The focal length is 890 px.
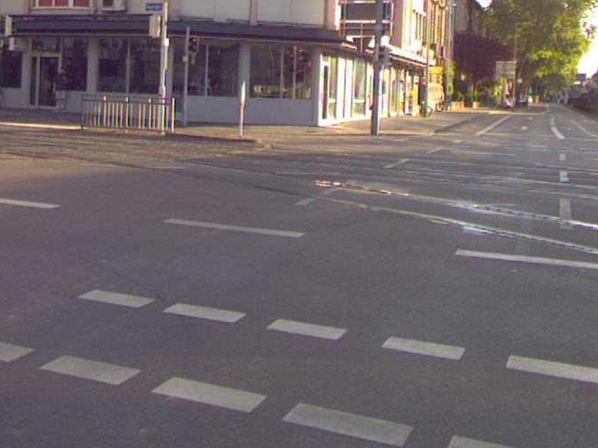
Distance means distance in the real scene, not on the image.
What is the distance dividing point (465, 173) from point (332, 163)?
2210 millimetres

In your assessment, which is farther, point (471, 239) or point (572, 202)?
point (572, 202)

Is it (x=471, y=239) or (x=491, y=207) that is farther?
(x=491, y=207)

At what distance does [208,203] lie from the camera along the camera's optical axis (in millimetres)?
10401

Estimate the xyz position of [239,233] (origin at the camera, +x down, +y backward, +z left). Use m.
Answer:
(0.09, -8.62, 0.58)

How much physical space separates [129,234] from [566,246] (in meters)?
4.02

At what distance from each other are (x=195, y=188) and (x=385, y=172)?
465 cm

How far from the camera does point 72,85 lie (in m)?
35.2

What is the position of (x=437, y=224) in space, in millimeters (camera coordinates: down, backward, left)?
(-12, -9783, -1396)

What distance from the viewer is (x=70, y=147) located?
1649 cm

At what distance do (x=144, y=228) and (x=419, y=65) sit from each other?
169 ft

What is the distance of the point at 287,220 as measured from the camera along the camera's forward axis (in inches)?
379

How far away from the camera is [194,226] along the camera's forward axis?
8.94 m

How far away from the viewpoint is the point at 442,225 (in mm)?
9810

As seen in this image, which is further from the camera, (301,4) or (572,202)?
(301,4)

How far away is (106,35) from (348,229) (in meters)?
27.0

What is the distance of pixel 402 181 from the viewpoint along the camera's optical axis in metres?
13.6

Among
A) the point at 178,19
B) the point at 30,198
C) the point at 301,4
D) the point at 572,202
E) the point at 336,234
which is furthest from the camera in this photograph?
the point at 301,4

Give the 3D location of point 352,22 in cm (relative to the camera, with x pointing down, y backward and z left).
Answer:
(-726, -3377, -200)

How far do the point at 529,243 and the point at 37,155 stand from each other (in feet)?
29.9

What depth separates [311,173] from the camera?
46.9ft

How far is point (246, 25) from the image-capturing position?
33.3 m

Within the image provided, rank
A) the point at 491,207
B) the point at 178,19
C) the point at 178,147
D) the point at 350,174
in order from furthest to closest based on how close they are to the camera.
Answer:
the point at 178,19, the point at 178,147, the point at 350,174, the point at 491,207
